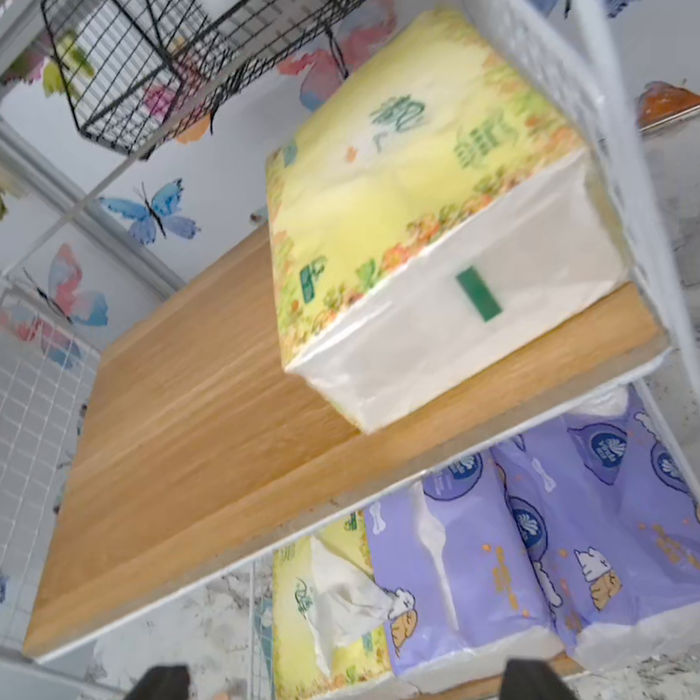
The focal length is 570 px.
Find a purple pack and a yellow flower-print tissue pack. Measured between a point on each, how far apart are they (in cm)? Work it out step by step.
Purple pack: at (627, 558), depth ~ 30.2 cm
Yellow flower-print tissue pack: at (441, 242), depth ~ 14.3 cm
Difference across the image ~ 17.8 cm
Depth difference = 30.2 - 14.3 = 15.9 cm
Straight-line distance = sqrt(difference across the image**2 + depth difference**2) = sqrt(17.8**2 + 15.9**2) = 23.9 cm
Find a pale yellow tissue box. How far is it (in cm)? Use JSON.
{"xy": [318, 695], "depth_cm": 37.4}
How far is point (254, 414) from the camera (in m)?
0.243
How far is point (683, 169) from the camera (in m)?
0.488
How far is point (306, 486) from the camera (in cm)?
20.3
